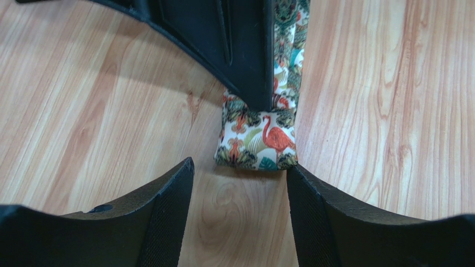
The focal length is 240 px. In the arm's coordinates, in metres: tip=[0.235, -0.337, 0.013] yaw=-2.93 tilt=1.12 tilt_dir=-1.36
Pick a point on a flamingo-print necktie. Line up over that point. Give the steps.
Flamingo-print necktie: at (258, 142)
Spot straight below the gripper: (239, 166)
Gap right in the picture ≈ 0.011 m
Gap up in the picture ≈ 0.012 m
Picture right, in the arm's axes = (cos(yaw), sin(yaw)) = (cos(-2.93), sin(-2.93)) = (-0.978, -0.210)
Picture up, in the arm's axes = (-sin(yaw), cos(yaw)) = (0.210, -0.978)
Move = gap right × picture right + gap up × picture up = 0.011 × (-0.978, -0.210) + 0.012 × (0.210, -0.978) = (-0.008, -0.014) m
New position = tip + move = (0.235, -0.337) + (-0.008, -0.014) = (0.227, -0.351) m
Distance to move = √((-0.008)² + (-0.014)²) = 0.016 m
Already lined up (within 0.02 m)? 0.016 < 0.02, so yes
